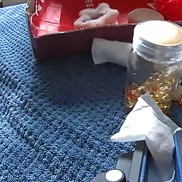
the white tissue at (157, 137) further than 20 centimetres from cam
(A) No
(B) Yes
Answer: A
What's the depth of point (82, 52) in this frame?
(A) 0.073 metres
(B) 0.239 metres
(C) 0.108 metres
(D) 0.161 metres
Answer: B
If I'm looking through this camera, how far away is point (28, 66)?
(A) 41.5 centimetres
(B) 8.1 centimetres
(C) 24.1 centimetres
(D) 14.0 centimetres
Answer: C
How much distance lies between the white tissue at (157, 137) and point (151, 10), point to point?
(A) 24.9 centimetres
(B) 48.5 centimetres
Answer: A
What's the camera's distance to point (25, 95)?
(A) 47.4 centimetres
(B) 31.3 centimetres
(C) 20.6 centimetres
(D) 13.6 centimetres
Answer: C
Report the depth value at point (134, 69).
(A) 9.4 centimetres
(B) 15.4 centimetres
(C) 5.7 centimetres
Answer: B
